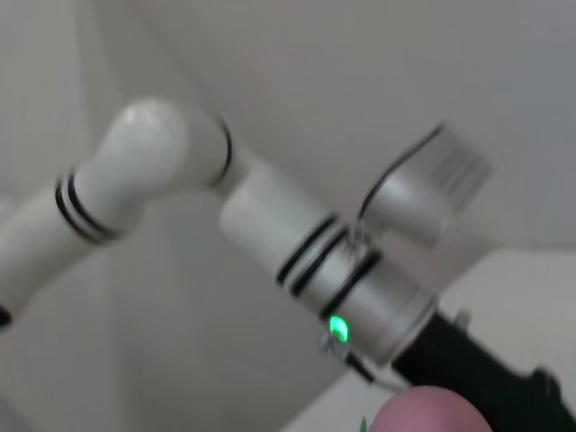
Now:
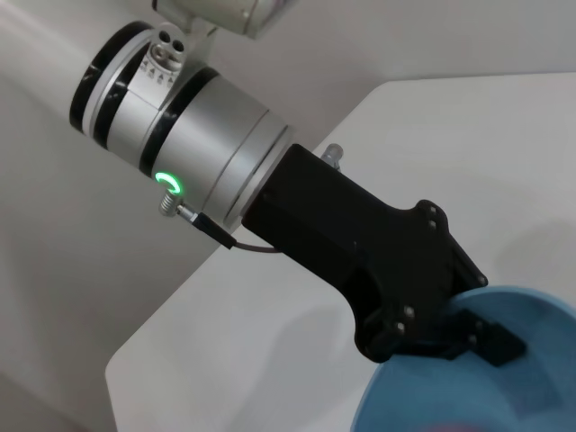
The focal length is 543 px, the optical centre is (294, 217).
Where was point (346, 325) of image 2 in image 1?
out of view
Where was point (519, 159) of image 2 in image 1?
out of view
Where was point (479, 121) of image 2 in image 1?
out of view
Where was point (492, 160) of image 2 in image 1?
out of view
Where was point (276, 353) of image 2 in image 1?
out of view
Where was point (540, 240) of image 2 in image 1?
out of view
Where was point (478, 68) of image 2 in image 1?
out of view
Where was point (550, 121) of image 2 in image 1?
out of view
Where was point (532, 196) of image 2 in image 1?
out of view
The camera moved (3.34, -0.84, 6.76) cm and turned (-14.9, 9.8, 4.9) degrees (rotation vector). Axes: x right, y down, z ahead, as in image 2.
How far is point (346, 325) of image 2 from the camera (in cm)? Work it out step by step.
Same point in image 1: out of view, so can't triangulate
Depth by eye ≈ 47.8 cm
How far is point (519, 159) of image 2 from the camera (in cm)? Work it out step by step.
Same point in image 1: out of view, so can't triangulate
Depth by eye ≈ 49.5 cm
